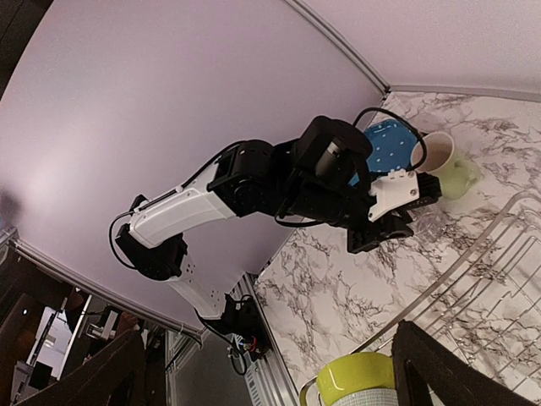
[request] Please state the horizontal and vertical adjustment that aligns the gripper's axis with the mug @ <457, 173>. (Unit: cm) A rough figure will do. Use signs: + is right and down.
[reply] (30, 4)
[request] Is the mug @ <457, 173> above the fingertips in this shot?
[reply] yes
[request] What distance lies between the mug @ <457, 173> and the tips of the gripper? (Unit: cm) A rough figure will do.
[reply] 42
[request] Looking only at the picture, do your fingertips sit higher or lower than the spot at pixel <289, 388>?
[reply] higher
